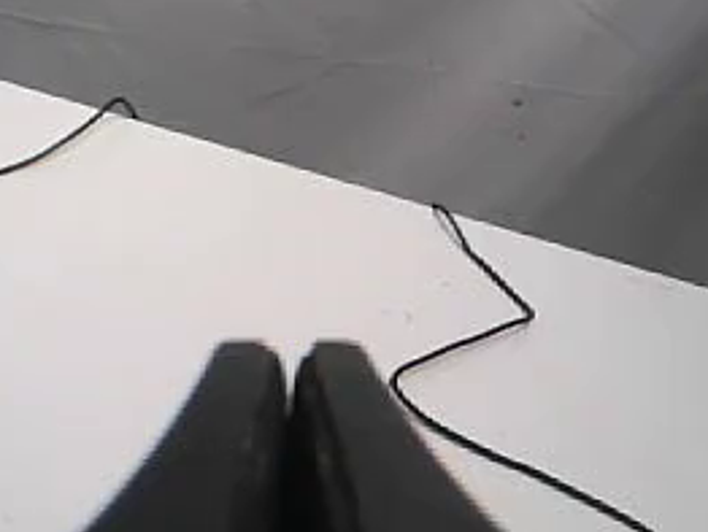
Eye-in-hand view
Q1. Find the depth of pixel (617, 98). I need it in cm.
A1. 123.9 cm

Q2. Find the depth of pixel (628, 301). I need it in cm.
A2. 67.2 cm

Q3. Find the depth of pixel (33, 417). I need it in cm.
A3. 47.1 cm

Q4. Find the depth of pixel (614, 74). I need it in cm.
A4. 122.8 cm

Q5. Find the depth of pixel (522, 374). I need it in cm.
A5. 58.3 cm

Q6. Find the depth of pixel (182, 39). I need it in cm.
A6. 123.2 cm

